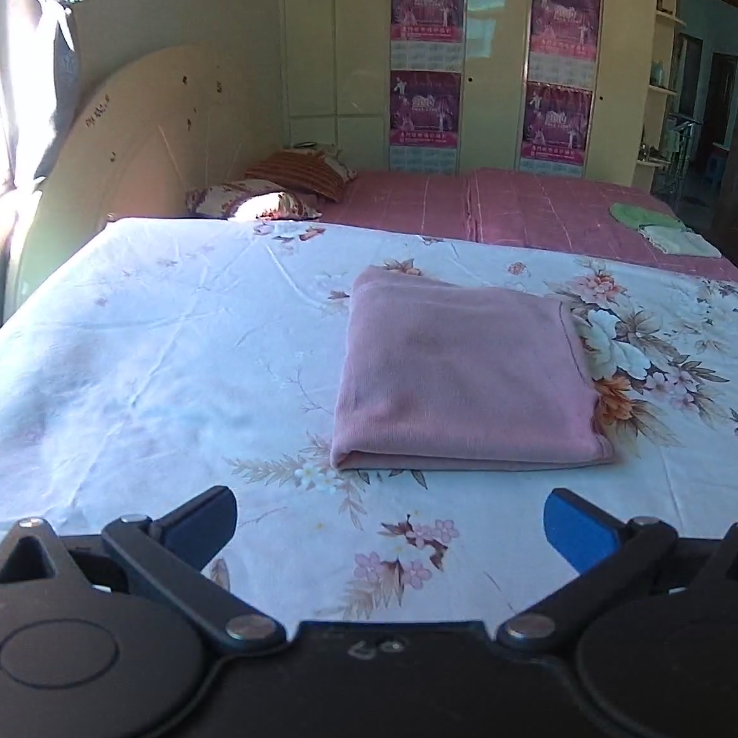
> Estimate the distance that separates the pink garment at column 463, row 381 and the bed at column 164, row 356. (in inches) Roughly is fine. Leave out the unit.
13
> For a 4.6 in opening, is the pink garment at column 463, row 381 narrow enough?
no
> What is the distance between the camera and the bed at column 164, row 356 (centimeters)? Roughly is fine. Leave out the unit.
49
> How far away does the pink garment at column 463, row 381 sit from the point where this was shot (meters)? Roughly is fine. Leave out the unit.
0.43
